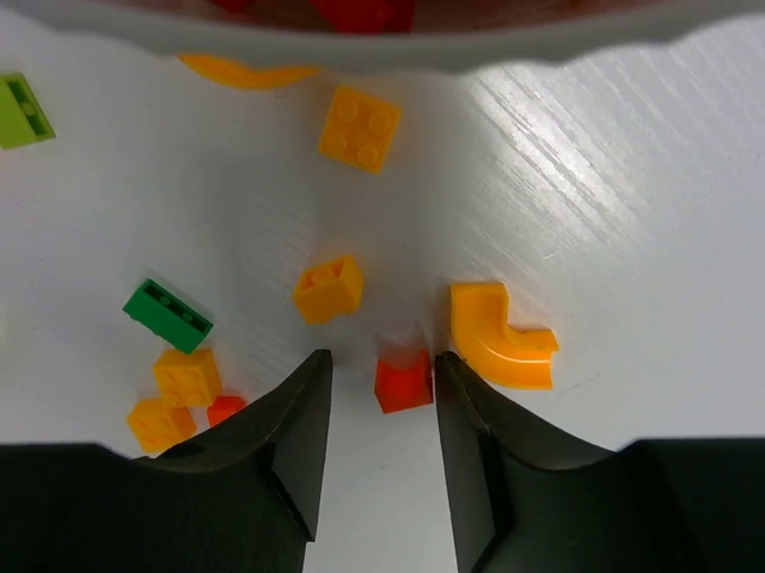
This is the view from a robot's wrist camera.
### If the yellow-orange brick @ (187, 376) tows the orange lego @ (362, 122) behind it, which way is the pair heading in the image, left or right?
left

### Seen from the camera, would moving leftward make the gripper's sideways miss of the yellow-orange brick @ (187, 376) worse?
no

